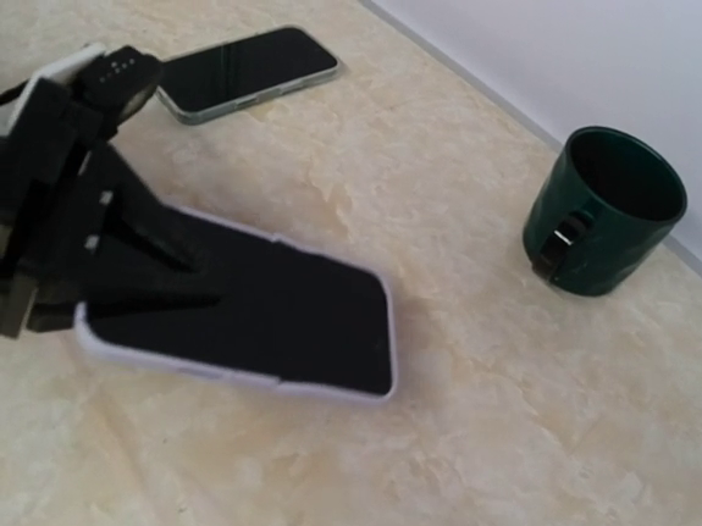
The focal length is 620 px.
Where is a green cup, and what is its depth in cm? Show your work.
Pixel: (606, 161)
Opposite edges: (553, 285), (646, 146)
Size in the image = √((646 - 553)² + (285 - 146)²) = 167 px
Real size ≈ 11.6 cm
Distance = focal length · real size / size in the image = 620 · 11.6 / 167 = 43.1 cm
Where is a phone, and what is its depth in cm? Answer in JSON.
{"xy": [213, 82], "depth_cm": 45.4}
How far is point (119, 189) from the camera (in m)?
0.235
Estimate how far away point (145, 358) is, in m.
0.230
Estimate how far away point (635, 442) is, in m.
0.363
